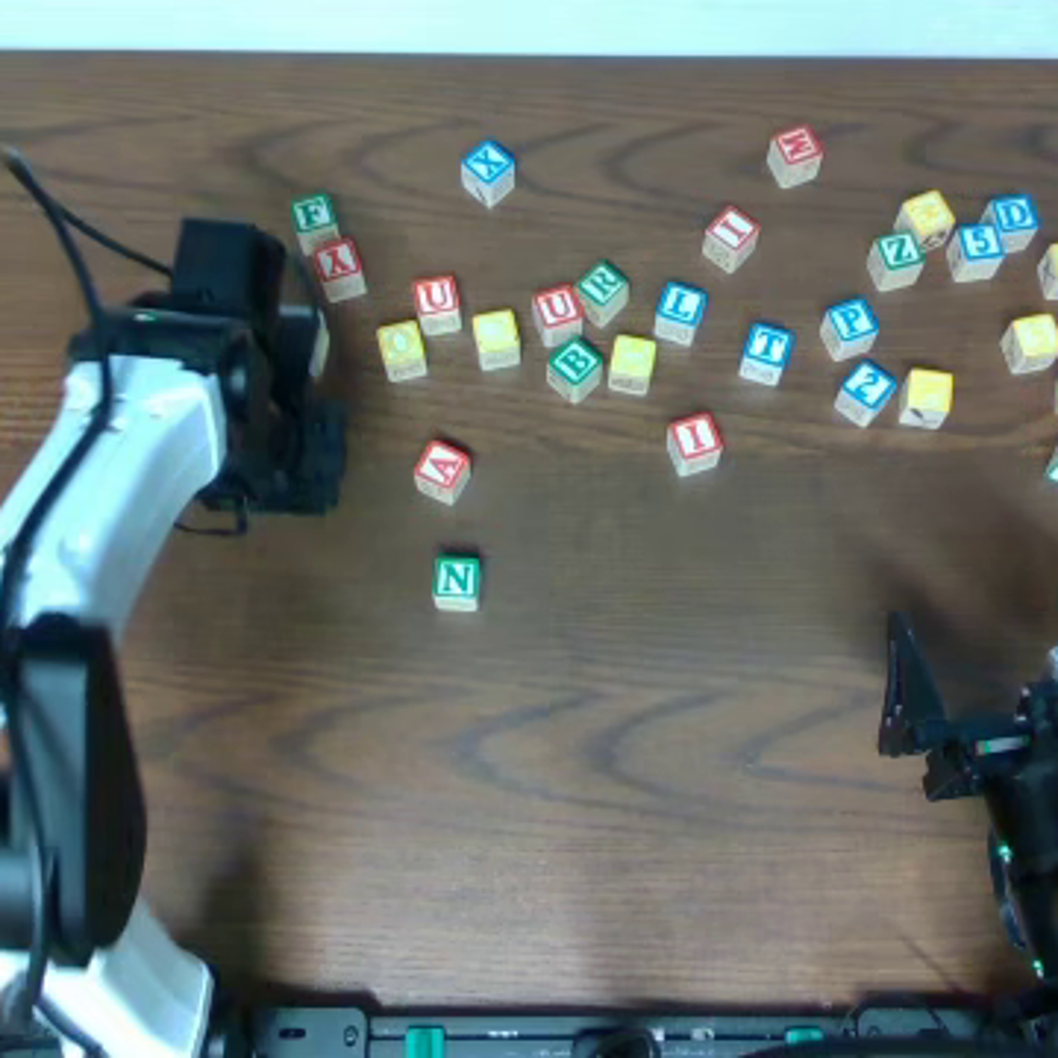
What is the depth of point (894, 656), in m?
0.756
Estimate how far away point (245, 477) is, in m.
0.753
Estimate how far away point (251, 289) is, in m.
0.714
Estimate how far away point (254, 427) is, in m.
0.673
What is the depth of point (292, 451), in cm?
78.0
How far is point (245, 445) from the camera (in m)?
0.711
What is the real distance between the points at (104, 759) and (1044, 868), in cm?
46.9
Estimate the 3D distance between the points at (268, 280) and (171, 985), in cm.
36.3
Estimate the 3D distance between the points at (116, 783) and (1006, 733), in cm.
44.7
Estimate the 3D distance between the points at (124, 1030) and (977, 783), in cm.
44.7
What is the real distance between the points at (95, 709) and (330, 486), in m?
0.354
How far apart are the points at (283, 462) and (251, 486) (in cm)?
2.3
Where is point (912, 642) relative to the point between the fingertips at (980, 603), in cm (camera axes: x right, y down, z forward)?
-4.6, 1.9, -2.9
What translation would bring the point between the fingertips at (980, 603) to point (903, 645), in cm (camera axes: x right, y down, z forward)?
-5.0, 2.1, -2.5
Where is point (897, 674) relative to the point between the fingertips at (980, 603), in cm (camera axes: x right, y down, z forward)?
-5.0, 3.9, -1.1
